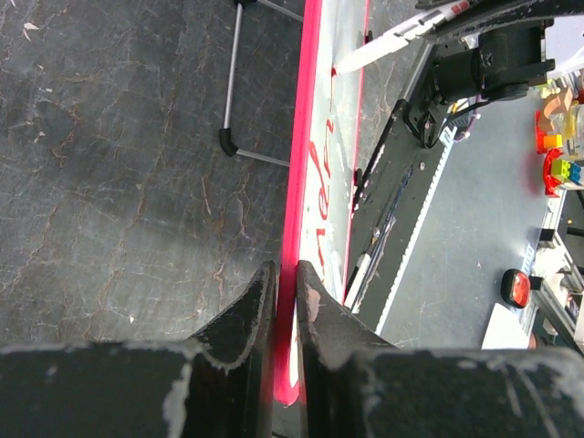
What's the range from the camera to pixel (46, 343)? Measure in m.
0.276m
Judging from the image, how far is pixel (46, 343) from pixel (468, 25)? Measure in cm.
32.4cm
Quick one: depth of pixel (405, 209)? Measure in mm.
532mm
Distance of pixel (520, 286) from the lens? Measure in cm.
70.9cm
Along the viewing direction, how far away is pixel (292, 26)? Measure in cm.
40.8cm
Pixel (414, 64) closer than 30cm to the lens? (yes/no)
No
